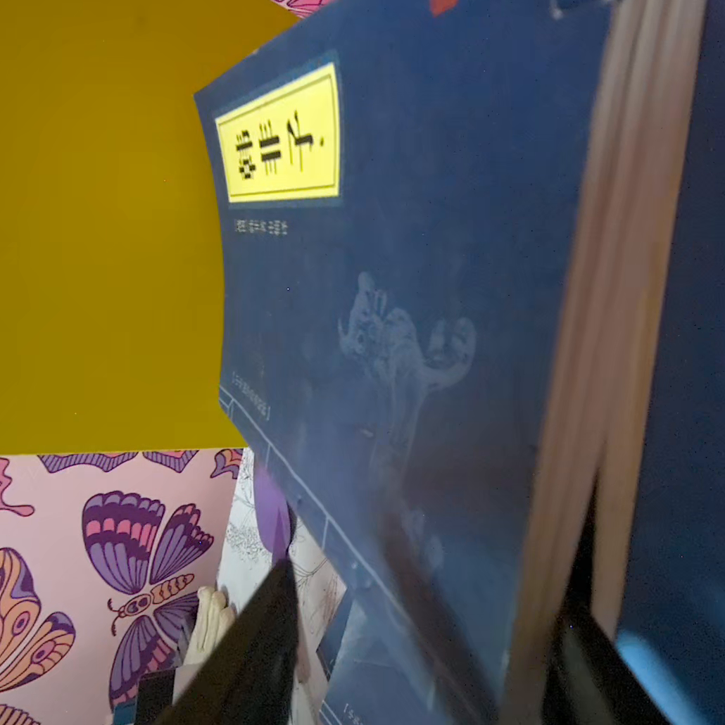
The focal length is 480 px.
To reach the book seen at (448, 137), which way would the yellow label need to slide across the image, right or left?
Right

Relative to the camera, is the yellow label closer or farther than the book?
Farther

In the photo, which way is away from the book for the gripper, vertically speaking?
Down

